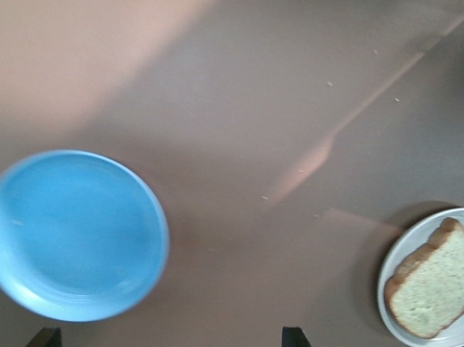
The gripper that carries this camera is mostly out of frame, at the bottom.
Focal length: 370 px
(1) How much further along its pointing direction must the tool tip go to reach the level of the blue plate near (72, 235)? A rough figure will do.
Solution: 26 centimeters.
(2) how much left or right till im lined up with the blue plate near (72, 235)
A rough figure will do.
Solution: Left by 13 centimeters.
